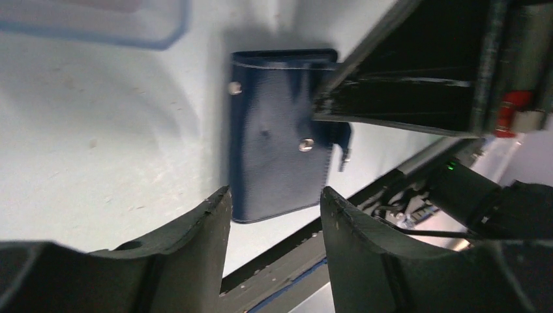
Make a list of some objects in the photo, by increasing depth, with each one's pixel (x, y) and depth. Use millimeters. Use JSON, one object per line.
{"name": "clear plastic container", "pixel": [151, 24], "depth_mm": 115}
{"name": "dark blue pouch", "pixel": [280, 157], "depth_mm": 175}

